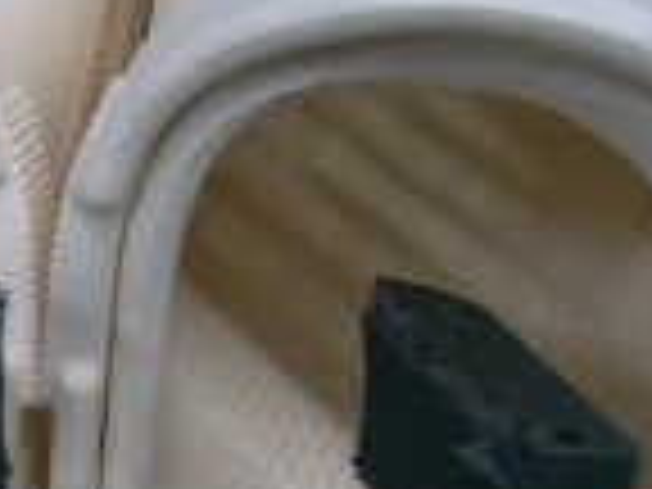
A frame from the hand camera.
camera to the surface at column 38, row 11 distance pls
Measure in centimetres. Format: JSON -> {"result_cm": 14.6}
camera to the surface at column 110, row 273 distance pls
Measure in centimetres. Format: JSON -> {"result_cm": 11.0}
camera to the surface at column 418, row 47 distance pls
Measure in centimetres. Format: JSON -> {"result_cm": 9.6}
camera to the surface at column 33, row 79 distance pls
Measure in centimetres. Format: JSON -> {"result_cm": 14.0}
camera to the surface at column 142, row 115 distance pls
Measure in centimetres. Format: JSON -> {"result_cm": 8.4}
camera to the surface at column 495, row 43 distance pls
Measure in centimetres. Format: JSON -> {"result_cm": 8.9}
